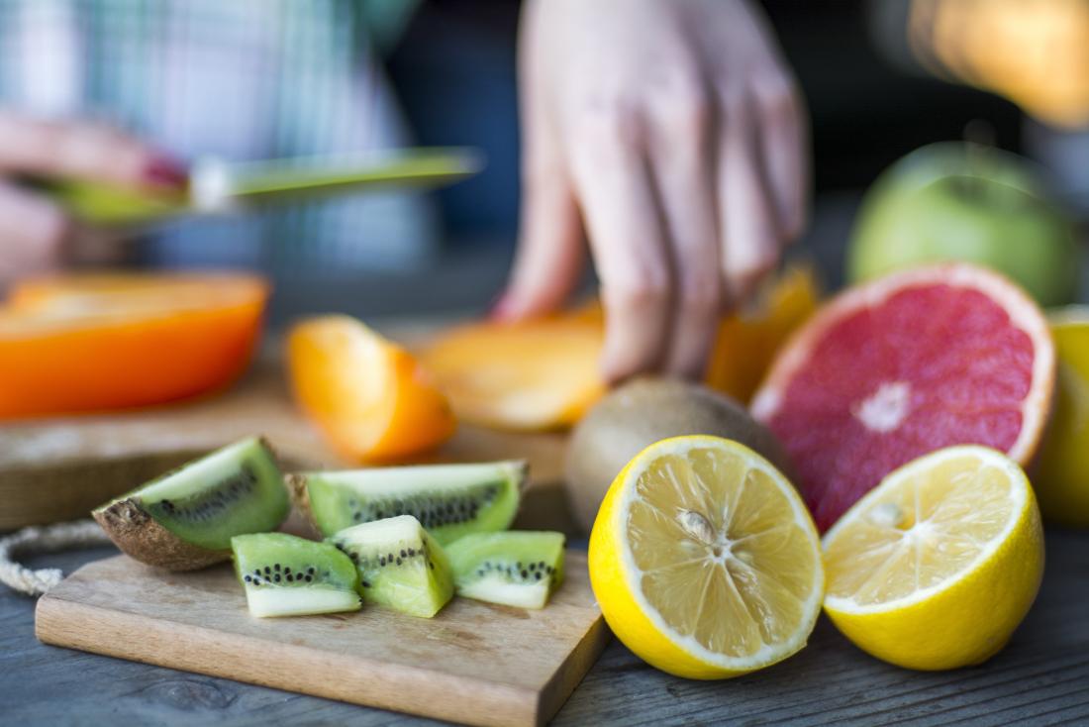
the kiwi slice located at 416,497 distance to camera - 17.7 inches
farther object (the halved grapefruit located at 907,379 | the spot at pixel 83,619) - the halved grapefruit located at 907,379
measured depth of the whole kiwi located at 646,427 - 17.8 inches
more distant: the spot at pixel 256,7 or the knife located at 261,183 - the spot at pixel 256,7
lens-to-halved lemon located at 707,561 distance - 15.3 inches
